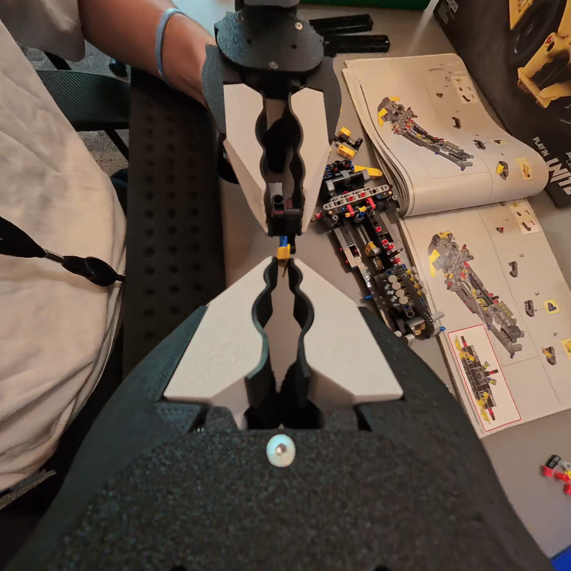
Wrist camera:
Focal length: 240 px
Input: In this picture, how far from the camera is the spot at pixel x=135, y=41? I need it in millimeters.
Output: ~255 millimeters
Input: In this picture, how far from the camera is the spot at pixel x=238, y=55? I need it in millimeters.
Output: ~156 millimeters
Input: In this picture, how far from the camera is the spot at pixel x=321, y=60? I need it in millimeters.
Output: ~166 millimeters
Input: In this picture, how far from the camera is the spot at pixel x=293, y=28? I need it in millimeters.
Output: ~168 millimeters
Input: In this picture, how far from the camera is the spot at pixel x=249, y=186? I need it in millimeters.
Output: ~146 millimeters
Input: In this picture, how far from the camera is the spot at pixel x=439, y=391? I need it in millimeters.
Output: ~65 millimeters
